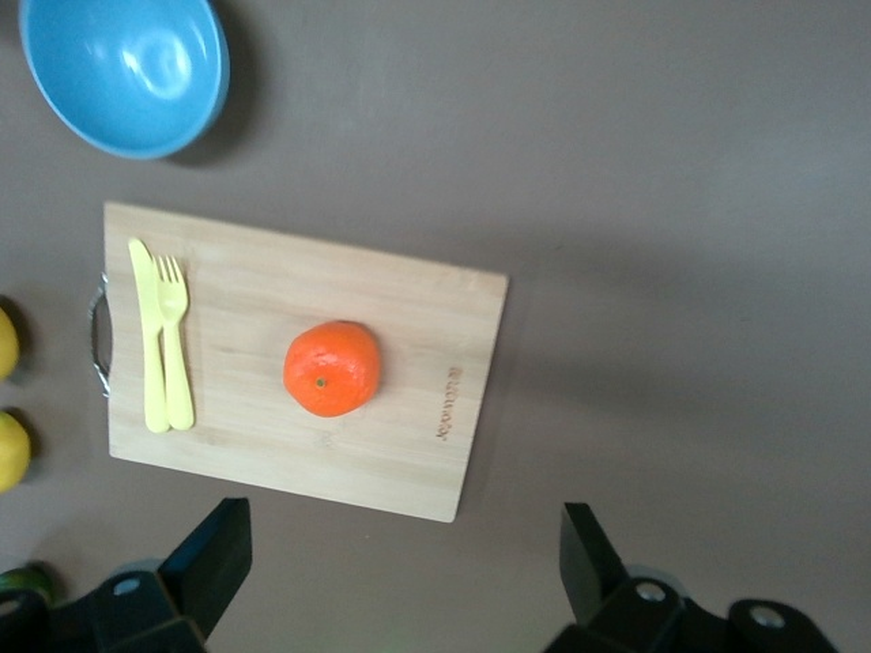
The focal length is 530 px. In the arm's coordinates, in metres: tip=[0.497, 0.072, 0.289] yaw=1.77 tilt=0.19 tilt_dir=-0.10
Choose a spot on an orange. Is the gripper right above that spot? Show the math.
Orange: pixel (334, 359)
Where the gripper would land: (445, 317)
Offset right in the picture: about -0.081 m
Offset up in the picture: about -0.019 m
Picture right, in the arm's axes = (cos(yaw), sin(yaw)) = (cos(1.77), sin(1.77)) = (-0.198, 0.980)
Picture up, in the arm's axes = (-sin(yaw), cos(yaw)) = (-0.980, -0.198)
Move = offset right * picture right + offset up * picture up = -0.081 * (-0.198, 0.980) + (-0.019) * (-0.980, -0.198) = (0.035, -0.076) m
New position = tip + move = (0.497, 0.072) + (0.035, -0.076) = (0.532, -0.004) m
Distance to move = sqrt(0.035^2 + (-0.076)^2) = 0.084 m
Lined up (within 0.02 m)? 0.084 >= 0.02, so no
